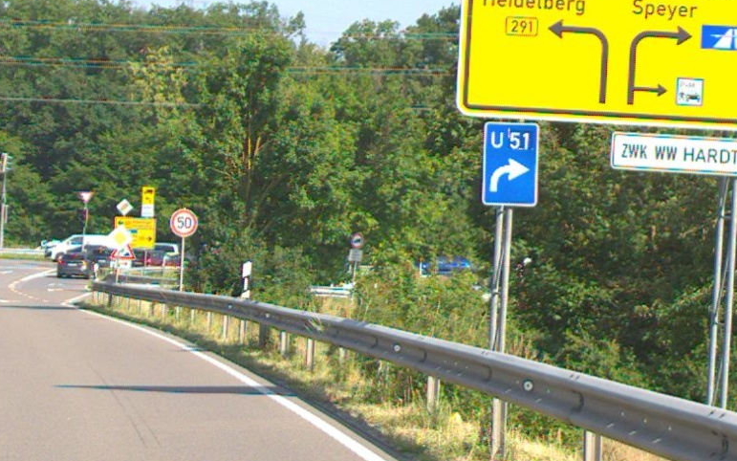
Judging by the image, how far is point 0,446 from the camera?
23.5 m

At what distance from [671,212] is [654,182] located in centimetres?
46

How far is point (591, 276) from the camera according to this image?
42.6 metres

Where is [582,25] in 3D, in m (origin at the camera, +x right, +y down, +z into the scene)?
(1.97, -1.87, 30.18)

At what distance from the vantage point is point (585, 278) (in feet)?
140

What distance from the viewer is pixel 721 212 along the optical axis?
3625 cm

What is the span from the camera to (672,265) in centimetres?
3892

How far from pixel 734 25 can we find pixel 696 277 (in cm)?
1077

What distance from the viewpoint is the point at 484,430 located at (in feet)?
83.3

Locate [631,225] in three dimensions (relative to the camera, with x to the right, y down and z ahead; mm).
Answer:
(3289, -64, 41182)

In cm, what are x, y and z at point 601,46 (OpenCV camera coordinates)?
(214, -168, 3023)

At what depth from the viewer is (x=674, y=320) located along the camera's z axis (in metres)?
39.0

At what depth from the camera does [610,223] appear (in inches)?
1591

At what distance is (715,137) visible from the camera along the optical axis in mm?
36503
